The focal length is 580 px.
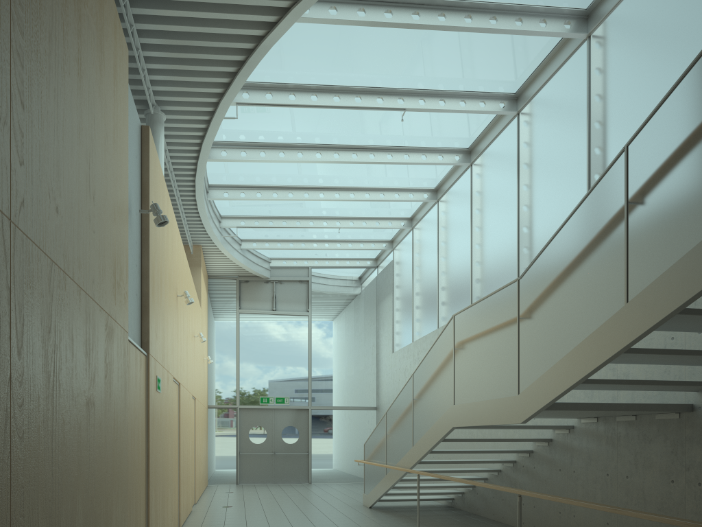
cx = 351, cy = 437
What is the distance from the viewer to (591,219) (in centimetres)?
397

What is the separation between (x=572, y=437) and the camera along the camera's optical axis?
6932 millimetres

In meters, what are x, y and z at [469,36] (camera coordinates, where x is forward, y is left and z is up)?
(6.89, -1.40, 4.74)

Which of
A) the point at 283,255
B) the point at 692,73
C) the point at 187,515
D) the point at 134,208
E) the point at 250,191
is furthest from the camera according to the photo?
the point at 283,255

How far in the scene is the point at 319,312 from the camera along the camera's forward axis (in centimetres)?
1638

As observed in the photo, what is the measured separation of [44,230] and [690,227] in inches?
125

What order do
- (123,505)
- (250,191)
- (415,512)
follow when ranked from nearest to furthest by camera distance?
(123,505), (415,512), (250,191)

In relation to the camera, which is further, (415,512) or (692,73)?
(415,512)

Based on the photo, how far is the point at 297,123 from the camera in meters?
8.65

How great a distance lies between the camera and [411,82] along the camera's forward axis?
25.4ft

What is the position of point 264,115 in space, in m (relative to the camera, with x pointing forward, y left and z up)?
(8.38, 1.24, 4.63)

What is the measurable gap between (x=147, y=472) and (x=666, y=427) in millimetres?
4796

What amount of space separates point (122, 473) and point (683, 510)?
4724 mm

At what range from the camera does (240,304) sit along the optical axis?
1601 centimetres

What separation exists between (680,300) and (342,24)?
507 centimetres

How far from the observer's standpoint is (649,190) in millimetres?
3417

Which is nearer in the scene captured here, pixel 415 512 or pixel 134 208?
pixel 134 208

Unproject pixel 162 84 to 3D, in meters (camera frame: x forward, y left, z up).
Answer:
(6.63, 2.14, 4.03)

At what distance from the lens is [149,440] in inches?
208

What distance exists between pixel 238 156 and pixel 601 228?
7.10 meters

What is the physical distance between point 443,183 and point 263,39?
610 centimetres

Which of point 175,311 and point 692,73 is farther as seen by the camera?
point 175,311

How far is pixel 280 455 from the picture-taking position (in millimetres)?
16217
